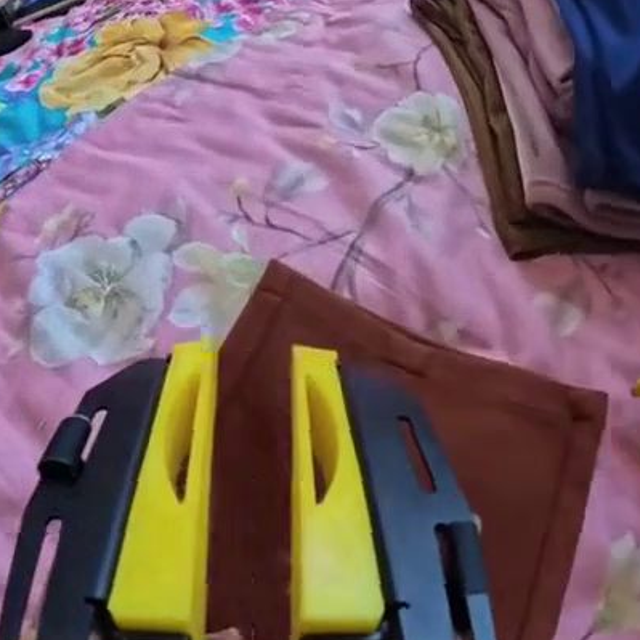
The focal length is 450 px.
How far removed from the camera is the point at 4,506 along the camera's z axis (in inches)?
6.98

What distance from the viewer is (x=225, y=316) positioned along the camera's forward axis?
232 millimetres

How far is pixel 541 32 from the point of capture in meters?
0.222

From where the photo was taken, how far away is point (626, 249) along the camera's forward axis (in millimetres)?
240

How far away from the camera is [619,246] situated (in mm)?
239

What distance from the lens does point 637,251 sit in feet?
0.789

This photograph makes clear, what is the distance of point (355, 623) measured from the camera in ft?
0.196
